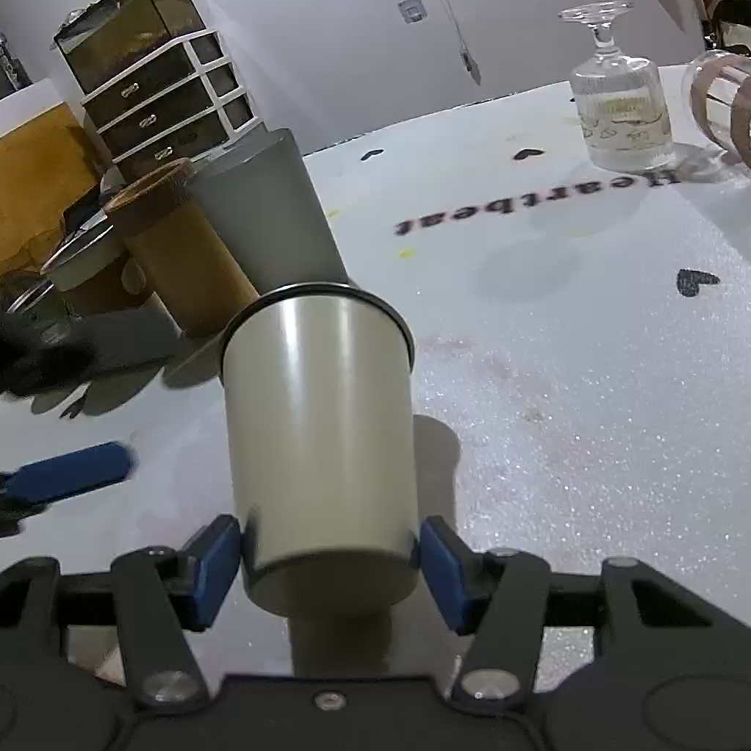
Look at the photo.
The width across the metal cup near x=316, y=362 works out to 0.05 meters.
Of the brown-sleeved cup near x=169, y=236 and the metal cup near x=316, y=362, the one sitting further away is the brown-sleeved cup.
